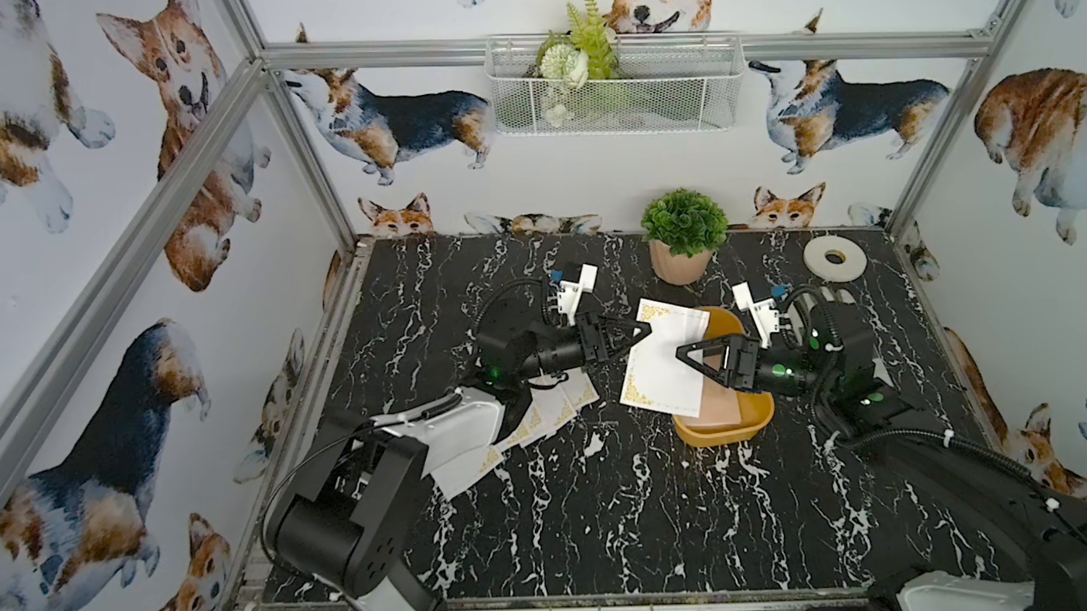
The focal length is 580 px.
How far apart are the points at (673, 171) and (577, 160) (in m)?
0.193
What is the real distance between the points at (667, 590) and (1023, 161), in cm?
86.2
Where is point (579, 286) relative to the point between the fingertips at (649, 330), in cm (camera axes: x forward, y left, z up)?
-0.9, 9.4, 6.0
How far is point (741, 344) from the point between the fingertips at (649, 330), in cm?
13.2
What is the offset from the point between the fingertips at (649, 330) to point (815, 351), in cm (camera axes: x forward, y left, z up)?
-13.0, -17.8, -1.3
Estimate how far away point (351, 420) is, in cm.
50.2
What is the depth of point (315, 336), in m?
1.133
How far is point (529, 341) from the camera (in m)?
0.696
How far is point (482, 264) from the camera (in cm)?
119.5
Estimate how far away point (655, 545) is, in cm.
83.9
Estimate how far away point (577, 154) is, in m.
1.132
